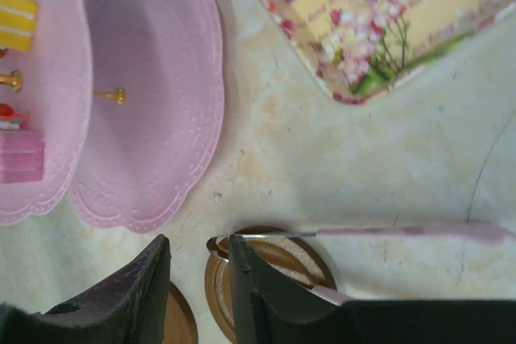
Which would a vertical shutter slit moving right-to-left across the frame expose last, the pink-handled metal utensil at 414,232 or the pink cake at 0,150?
Answer:
the pink cake
In standard image pixel coordinates, would the check x(the pink-handled metal utensil at 414,232) < x(the pink cake at 0,150) pass?
Answer:
no
To crop the pink cake at 0,150 out of the photo while keeping the pink-handled metal utensil at 414,232, which edge should you trim from: bottom or top?
Answer:
top
